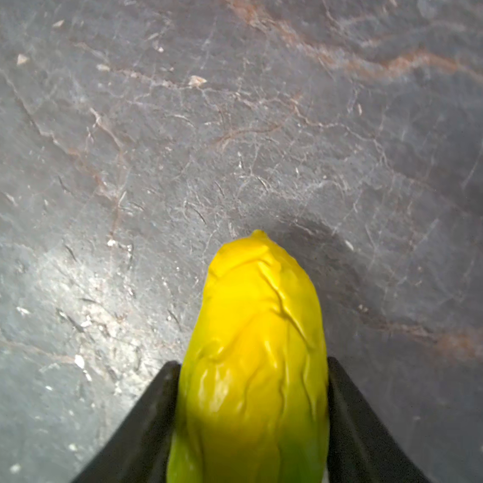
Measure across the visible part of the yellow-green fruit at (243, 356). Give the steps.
True size ≈ 3.8 cm
Endpoints: (185, 356), (326, 356)
Size in pixels = 326 − 185 = 141 px
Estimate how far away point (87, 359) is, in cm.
12.1
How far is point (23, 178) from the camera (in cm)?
13.2
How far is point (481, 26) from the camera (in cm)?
12.6
